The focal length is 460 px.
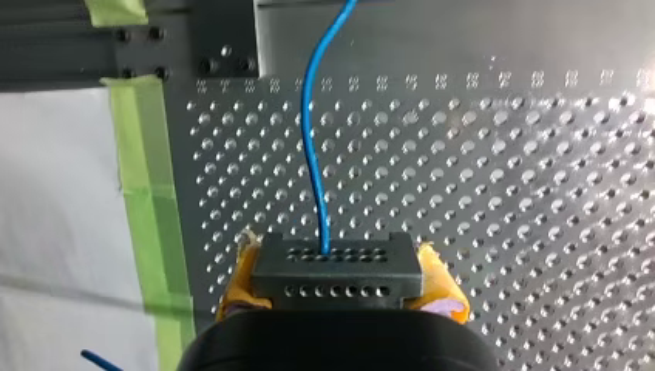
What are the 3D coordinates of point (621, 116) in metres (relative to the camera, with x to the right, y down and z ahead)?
(0.183, -0.051, 0.293)

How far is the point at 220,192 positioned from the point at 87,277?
176mm

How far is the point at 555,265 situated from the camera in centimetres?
33.0

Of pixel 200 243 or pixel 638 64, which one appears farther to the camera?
pixel 200 243

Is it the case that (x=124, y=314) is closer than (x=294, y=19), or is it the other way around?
(x=294, y=19)

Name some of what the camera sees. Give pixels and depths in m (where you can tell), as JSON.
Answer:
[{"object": "thin blue cable", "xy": [308, 139]}, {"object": "dark grey rectangular connector block", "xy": [337, 279], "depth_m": 0.115}, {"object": "perforated metal desk", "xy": [502, 192], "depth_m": 0.324}]

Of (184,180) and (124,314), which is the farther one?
(124,314)

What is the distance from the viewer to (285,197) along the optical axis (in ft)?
1.207

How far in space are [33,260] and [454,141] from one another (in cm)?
41.5

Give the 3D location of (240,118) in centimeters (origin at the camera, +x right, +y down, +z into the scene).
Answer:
(-6.9, -6.2, 35.8)

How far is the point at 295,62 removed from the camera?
1.100ft

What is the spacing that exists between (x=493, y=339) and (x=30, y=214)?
1.404ft

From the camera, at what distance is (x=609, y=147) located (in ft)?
0.983

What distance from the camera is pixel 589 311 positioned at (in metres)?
0.333

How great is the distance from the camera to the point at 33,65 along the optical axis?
398mm

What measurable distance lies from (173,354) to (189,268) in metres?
0.096

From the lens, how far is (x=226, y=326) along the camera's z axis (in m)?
0.087

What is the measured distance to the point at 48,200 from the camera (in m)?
0.431
